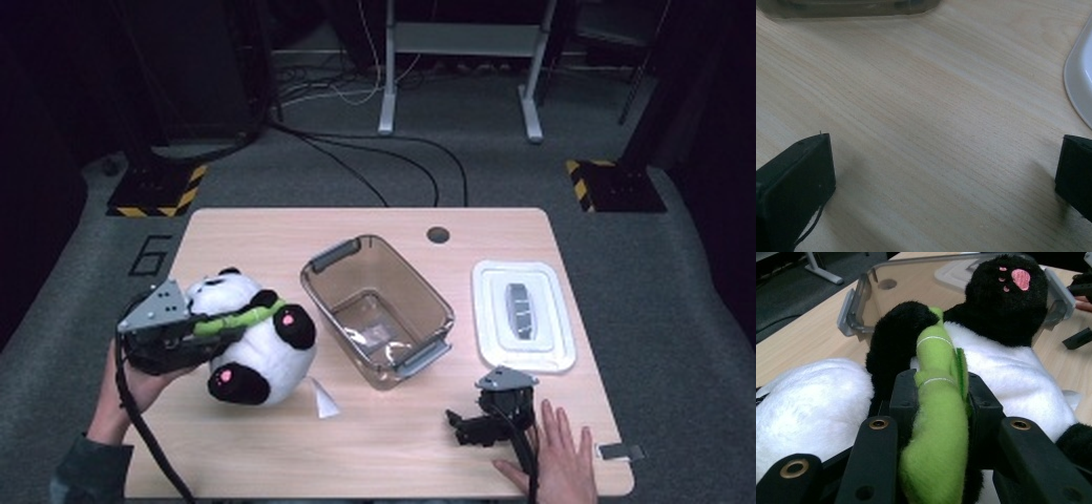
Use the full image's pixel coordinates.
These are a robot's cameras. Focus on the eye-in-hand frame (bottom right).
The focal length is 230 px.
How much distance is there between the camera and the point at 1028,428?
0.233 ft

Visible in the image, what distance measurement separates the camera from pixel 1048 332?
0.407 meters

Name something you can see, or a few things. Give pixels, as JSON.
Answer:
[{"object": "green bamboo stalk", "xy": [937, 410]}]

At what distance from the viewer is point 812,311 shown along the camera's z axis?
1.631ft

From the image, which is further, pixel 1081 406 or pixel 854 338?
pixel 854 338

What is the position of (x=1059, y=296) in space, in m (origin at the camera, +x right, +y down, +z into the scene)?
(0.158, -0.095, 0.267)

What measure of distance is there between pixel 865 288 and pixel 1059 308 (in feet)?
0.779

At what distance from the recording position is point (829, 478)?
6.5cm

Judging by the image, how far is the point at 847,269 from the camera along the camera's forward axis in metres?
2.025

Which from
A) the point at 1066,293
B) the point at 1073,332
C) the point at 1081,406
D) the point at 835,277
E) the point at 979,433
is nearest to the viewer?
the point at 979,433

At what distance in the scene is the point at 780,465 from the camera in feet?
0.188

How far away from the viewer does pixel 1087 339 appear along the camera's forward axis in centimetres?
34.9

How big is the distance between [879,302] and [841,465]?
1.075 feet

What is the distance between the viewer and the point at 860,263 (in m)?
2.070

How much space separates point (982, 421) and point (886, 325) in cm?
7.8

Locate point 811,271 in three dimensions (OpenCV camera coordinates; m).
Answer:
(-1.014, -0.958, 2.006)

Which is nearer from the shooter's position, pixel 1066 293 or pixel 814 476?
pixel 814 476

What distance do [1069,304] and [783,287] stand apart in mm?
2205
